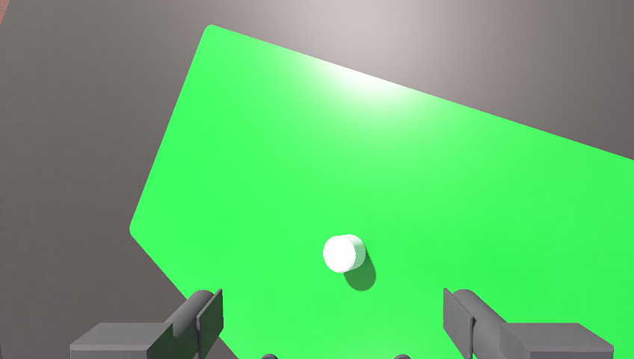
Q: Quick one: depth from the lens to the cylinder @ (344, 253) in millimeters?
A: 225 millimeters
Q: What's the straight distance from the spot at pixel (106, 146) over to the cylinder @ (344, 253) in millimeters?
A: 418 millimeters
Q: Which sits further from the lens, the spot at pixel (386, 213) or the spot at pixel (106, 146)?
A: the spot at pixel (106, 146)
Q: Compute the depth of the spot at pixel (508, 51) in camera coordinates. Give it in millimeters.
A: 205 millimeters
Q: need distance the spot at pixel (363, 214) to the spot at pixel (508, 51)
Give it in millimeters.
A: 147 millimeters
